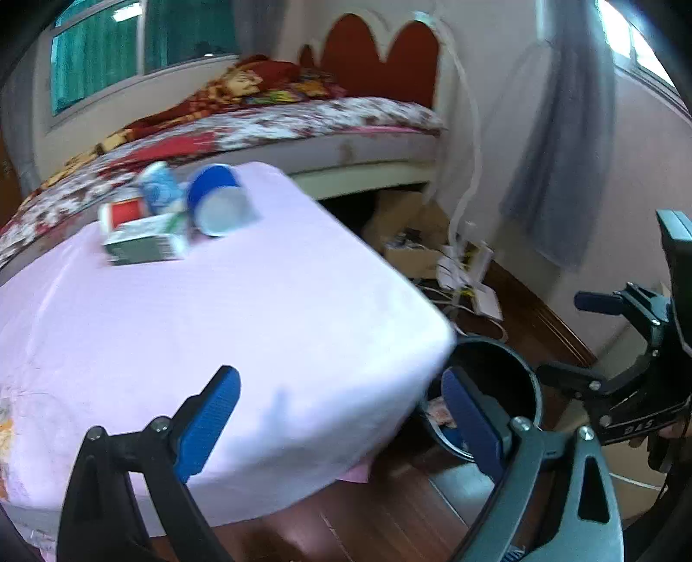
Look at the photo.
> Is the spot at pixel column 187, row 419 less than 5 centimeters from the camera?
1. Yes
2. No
2.
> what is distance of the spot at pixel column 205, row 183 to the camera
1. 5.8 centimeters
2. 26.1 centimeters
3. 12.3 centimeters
2.
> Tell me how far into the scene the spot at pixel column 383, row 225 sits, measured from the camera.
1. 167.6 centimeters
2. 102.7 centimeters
2.
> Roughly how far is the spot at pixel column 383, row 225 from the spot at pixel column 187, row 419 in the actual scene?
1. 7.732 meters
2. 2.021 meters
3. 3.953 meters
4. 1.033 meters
4.
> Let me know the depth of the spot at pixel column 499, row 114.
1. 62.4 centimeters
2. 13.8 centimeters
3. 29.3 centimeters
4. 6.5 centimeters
1.
